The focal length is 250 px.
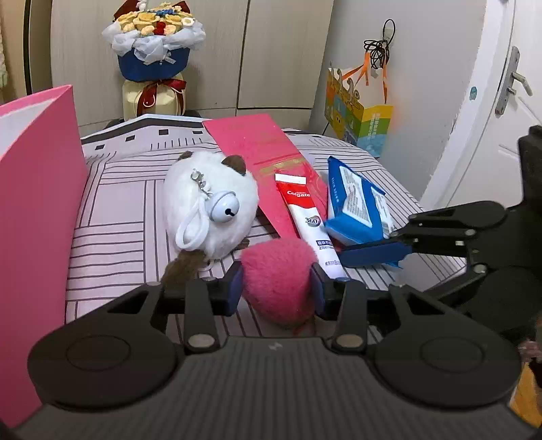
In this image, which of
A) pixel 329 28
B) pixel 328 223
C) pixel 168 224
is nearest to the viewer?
pixel 168 224

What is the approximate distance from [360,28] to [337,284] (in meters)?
0.94

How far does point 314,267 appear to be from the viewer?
0.14 meters

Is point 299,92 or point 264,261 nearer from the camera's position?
point 264,261

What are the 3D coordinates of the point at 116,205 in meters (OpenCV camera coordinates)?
(-0.151, -0.003, 0.210)

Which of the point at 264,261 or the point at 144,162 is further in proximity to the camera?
the point at 144,162

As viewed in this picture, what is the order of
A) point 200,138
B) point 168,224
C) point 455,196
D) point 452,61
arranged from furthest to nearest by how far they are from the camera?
1. point 455,196
2. point 452,61
3. point 200,138
4. point 168,224

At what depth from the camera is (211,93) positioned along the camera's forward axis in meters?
0.84

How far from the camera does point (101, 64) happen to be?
58.5 cm

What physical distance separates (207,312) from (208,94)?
2.989 feet

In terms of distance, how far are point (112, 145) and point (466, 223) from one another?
435 millimetres

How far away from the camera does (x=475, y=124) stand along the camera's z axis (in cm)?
46.8

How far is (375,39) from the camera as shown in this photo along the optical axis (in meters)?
0.64

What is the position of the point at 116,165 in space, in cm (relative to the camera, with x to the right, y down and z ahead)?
(-18.6, -5.2, 25.5)

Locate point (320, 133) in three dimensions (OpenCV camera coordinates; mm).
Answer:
(203, -327, 1053)

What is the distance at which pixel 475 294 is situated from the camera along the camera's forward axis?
0.09 meters

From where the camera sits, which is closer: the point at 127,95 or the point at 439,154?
the point at 439,154

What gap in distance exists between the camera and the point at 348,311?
77mm

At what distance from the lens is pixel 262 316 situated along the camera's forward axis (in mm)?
154

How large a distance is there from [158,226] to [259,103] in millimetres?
861

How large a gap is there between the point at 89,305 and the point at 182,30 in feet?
1.99

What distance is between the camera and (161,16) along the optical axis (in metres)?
0.44

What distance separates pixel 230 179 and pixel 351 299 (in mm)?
111
